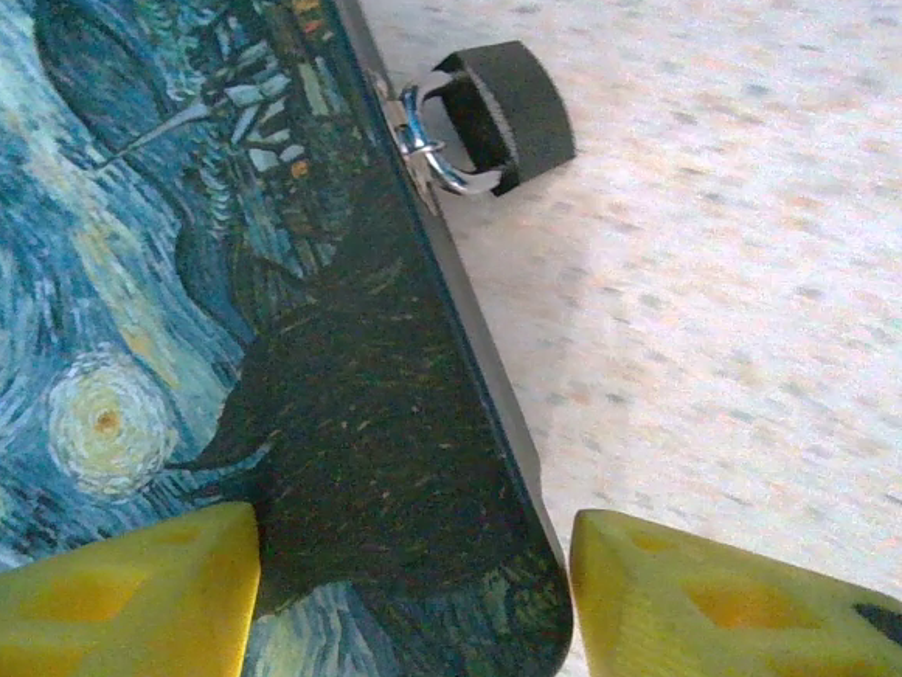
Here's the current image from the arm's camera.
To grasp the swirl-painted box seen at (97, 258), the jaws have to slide left.
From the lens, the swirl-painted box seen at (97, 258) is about 93 millimeters away.
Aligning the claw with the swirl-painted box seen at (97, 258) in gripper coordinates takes 49 millimeters to the left and 39 millimeters up.
